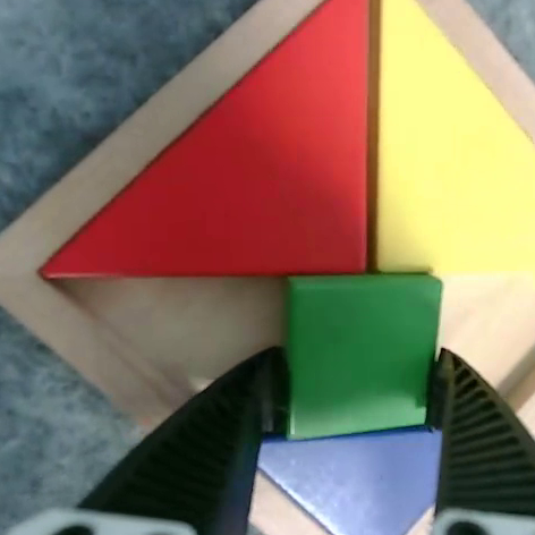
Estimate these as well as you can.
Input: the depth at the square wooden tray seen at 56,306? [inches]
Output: Roughly 4.3 in.
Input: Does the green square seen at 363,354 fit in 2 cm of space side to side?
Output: Nope.
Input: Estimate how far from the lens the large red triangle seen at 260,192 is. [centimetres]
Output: Roughly 11.1 cm.
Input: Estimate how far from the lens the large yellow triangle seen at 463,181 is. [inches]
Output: Roughly 4.8 in.
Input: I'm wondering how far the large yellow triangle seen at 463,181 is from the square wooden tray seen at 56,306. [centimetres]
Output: Roughly 9.5 cm.
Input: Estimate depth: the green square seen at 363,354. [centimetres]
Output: Roughly 11.1 cm.
